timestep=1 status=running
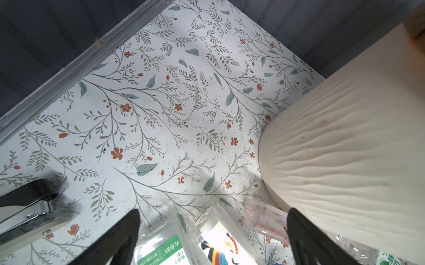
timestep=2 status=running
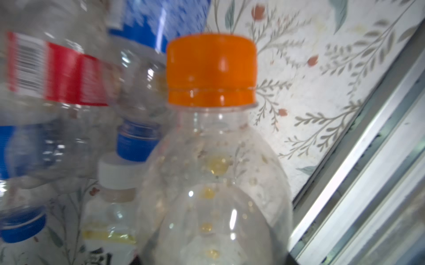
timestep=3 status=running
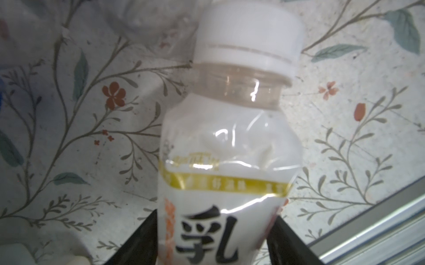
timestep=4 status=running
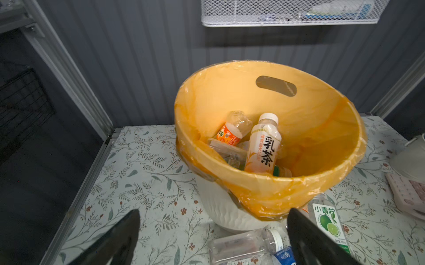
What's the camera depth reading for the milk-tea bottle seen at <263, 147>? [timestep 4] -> 281 mm
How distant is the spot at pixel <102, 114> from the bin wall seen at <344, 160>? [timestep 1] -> 336 mm
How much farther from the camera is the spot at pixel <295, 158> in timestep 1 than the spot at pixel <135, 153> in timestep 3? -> 105 mm
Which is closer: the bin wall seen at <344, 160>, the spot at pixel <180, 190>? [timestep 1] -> the bin wall seen at <344, 160>
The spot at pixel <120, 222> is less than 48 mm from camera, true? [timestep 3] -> no
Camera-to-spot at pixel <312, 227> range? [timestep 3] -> 120 mm
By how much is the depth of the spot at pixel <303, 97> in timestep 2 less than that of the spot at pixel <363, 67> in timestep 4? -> 412 mm
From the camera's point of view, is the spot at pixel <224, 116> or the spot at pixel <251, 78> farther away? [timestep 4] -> the spot at pixel <224, 116>
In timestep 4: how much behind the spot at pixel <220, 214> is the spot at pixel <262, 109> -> 87 mm
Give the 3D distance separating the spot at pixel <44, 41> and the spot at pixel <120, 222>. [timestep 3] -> 125 mm
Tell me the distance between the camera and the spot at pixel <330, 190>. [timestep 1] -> 167 mm
